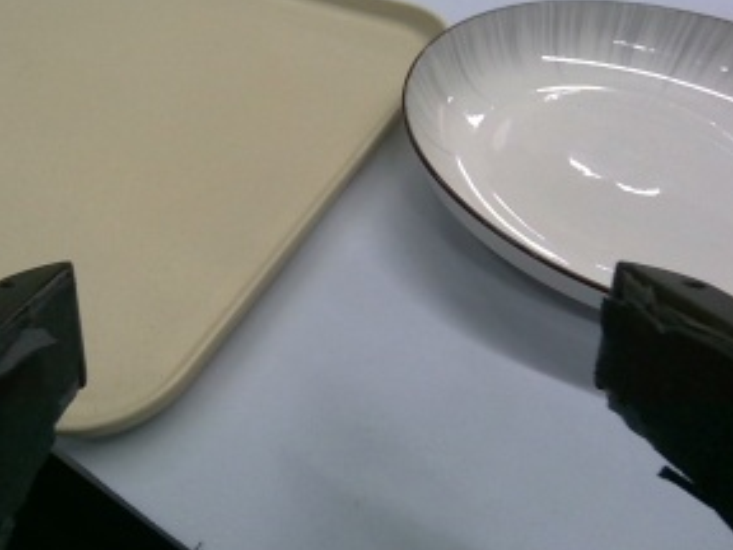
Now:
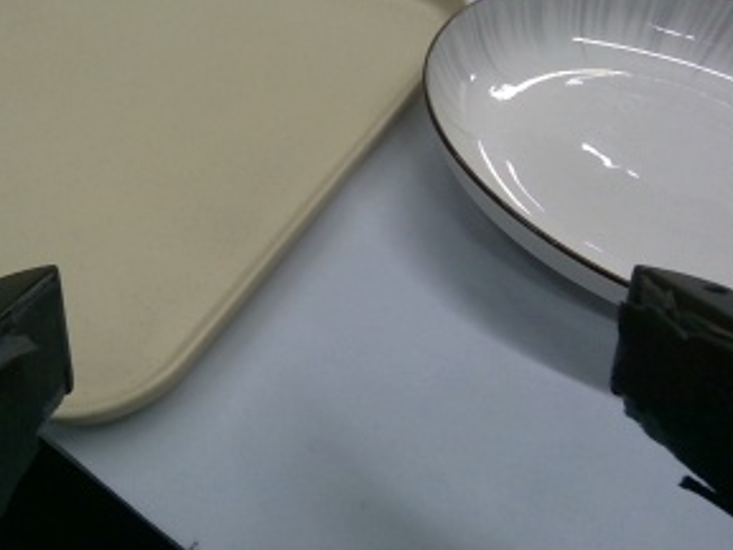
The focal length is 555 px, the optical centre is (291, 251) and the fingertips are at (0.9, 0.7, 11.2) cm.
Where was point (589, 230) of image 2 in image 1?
[571, 238]
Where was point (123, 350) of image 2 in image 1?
[128, 365]
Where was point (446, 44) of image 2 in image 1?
[425, 68]
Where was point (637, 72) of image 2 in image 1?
[610, 86]
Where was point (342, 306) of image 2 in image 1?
[334, 320]
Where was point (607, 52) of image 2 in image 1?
[580, 68]
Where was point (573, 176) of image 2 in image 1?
[553, 188]
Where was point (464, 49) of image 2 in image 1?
[442, 72]
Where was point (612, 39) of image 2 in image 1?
[584, 56]
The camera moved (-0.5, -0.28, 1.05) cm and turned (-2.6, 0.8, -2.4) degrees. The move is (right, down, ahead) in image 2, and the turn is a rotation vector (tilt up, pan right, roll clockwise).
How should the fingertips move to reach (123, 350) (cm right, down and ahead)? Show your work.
In image 1: (128, 365)
Lens distortion: small, but the point shifts too little to triangulate reliably
Estimated depth ≈ 15.8 cm
Right of the camera = (x - centre x) * depth / focal length = (123 - 291) * 15.8 / 555 = -4.8 cm
Down from the camera = (y - centre y) * depth / focal length = (350 - 251) * 15.8 / 555 = 2.8 cm
From the fingertips = (right, down, depth) - fingertips = (-4.8, 2.8, 15.8) - (0.9, 0.7, 11.2) = (-5.7, 2.1, 4.6) cm
Between the fingers? no
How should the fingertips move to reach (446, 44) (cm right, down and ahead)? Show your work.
In image 1: (425, 68)
Lens distortion: small
Corrected for the turn = (425, 68) rotated by (2.6, -0.8, 2.4) degrees = (427, 46)
Shift in x = 427 - 446 = -19 px
Pixels from centre = 427 - 291 = 136 px
Depth = (focal length * move right - pixels from centre * move ahead) / shift = (555 * (-0.5) - 136 * 1.05) / (-19) = (-277.5 - 142.8) / (-19) = -420.3 / (-19) = 22.1 cm
Right of the camera = (x - centre x) * depth / focal length = (446 - 291) * 22.1 / 555 = 6.2 cm
Down from the camera = (y - centre y) * depth / focal length = (44 - 251) * 22.1 / 555 = -8.2 cm
From the fingertips = (right, down, depth) - fingertips = (6.2, -8.2, 22.1) - (0.9, 0.7, 11.2) = (5.3, -8.9, 10.9) cm
Between the fingers? no
